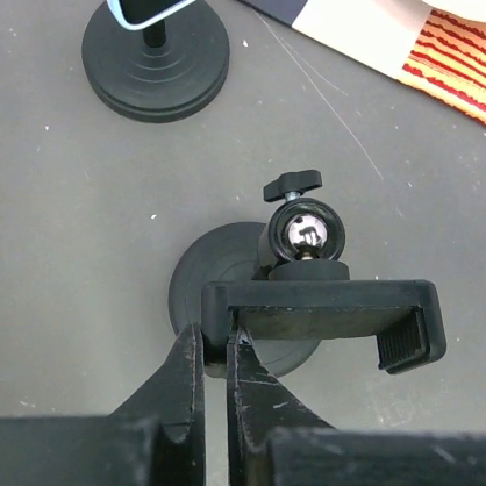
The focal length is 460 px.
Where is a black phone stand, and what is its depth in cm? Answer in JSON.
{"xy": [159, 74], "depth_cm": 33.4}
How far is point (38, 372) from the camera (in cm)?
30.9
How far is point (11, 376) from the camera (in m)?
0.31
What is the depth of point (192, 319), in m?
0.31
